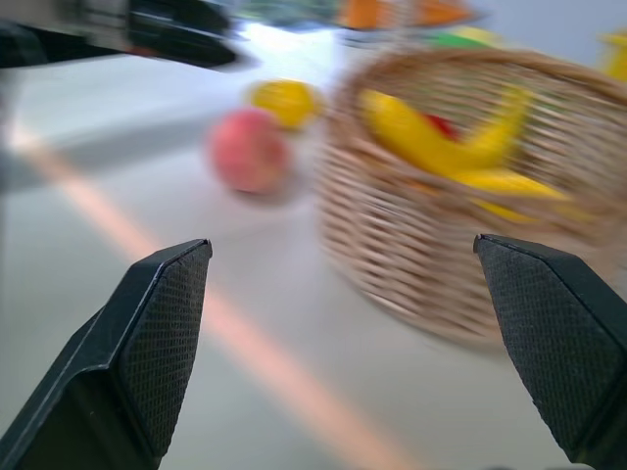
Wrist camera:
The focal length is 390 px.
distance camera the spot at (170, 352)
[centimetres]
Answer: That's 7.2 cm.
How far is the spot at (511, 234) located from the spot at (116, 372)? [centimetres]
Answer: Approximately 15.5 cm.
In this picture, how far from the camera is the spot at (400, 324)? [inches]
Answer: Its depth is about 8.6 in.
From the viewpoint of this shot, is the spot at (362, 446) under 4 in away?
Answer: No
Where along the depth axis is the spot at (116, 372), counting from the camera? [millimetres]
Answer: Depth: 56 mm.
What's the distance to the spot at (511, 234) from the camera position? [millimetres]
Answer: Estimated at 161 mm.
